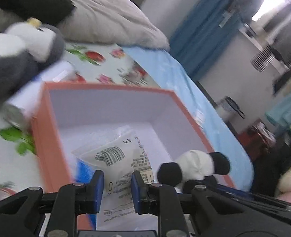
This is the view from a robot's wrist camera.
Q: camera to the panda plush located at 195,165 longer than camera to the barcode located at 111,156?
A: Yep.
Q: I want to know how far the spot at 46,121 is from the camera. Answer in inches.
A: 10.3 inches.
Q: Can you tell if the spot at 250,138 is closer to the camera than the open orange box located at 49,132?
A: Nope.
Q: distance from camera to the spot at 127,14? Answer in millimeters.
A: 896 millimeters.
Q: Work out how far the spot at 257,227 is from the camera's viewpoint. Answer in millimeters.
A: 58 millimeters.
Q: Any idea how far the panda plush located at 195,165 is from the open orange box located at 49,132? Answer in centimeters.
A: 19.1 centimeters.
